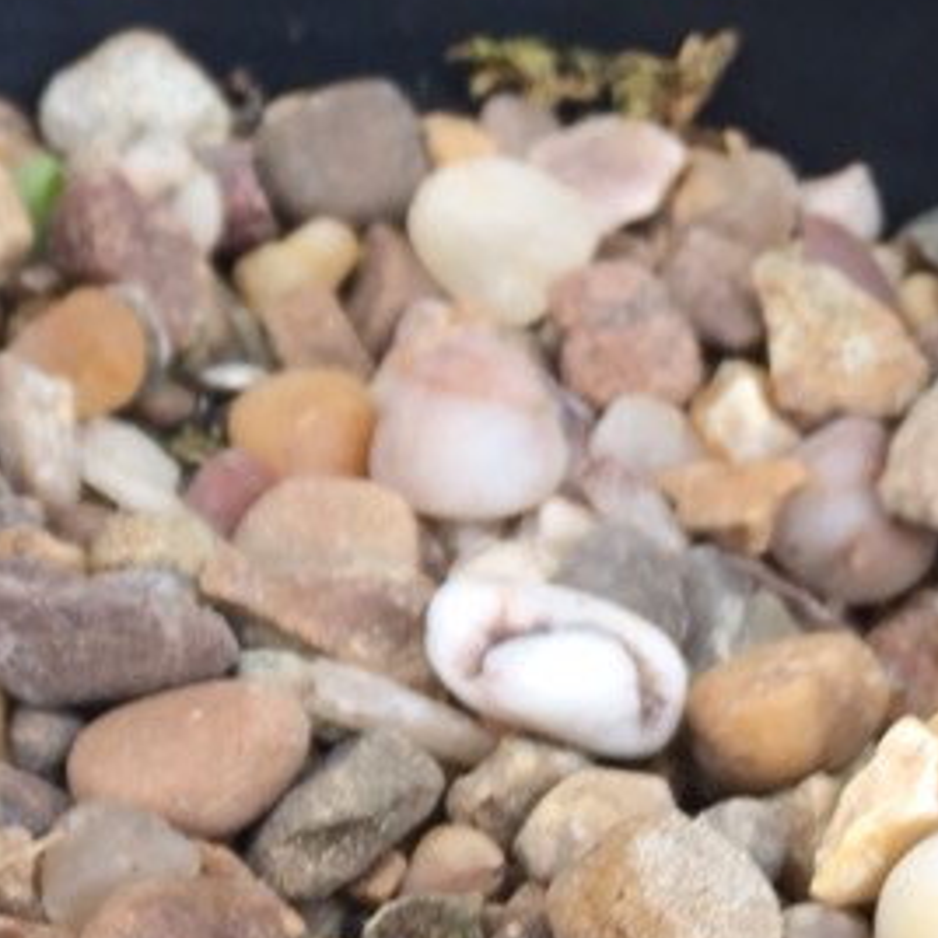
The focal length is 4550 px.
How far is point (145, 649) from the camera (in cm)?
27.8
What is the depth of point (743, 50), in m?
0.316
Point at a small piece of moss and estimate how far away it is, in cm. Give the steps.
Location: (600, 75)
Opposite edges: (453, 57), (722, 78)
Apparent span = sqrt((722 - 453)^2 + (78 - 57)^2) = 270 px
Actual span ≈ 1.9 cm
Depth = focal length * actual span / apparent span = 4550 * 1.9 / 270 = 32.0 cm
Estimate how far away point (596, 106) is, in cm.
32.3
